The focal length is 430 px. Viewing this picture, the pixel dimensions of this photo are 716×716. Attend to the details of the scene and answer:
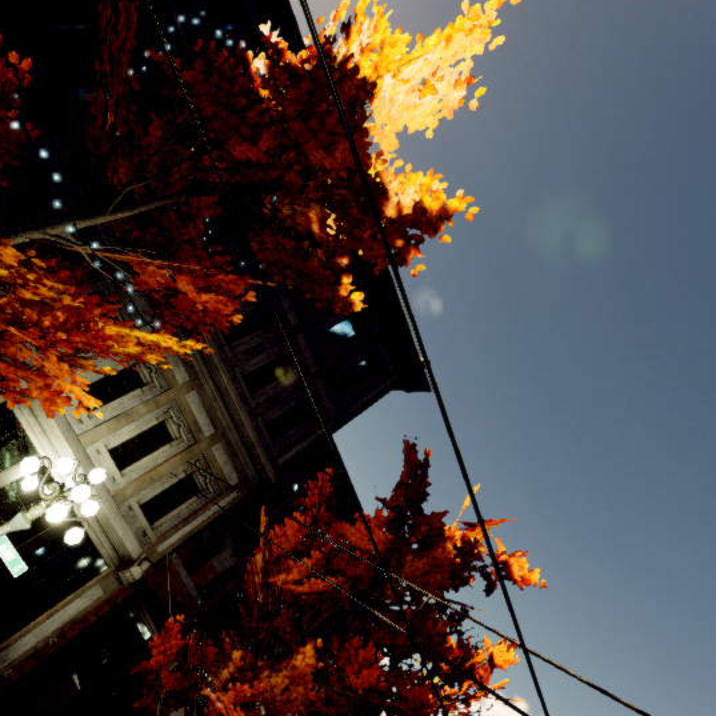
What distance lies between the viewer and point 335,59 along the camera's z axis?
6451mm

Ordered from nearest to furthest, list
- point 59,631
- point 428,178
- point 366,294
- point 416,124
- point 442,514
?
point 416,124
point 428,178
point 59,631
point 442,514
point 366,294

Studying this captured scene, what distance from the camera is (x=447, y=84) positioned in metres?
5.63

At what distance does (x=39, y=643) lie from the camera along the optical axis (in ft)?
29.7

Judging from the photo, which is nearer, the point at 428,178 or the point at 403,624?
the point at 428,178

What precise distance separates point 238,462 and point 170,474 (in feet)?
5.97

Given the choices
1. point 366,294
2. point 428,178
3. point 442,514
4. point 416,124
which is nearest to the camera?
point 416,124

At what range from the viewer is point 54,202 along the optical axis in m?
9.58

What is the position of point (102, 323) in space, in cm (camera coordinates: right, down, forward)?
(-354, -48, 577)

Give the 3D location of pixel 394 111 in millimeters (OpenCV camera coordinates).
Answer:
(515, -3598, 6108)

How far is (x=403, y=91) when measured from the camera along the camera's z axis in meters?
6.03

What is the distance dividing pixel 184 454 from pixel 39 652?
16.4 feet

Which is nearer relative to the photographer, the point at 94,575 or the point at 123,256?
the point at 123,256

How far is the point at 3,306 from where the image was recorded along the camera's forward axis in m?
5.36

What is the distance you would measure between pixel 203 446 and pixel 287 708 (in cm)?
599

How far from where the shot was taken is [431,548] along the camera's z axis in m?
9.33

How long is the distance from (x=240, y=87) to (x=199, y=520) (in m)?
10.0

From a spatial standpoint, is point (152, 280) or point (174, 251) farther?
point (152, 280)

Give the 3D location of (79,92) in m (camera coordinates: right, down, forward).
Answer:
(-6.73, -6.41, 9.89)

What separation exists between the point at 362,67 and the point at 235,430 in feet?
29.8

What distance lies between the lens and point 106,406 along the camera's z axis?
32.7 feet

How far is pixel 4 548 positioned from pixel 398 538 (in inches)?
272

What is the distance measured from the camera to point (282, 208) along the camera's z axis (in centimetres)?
729
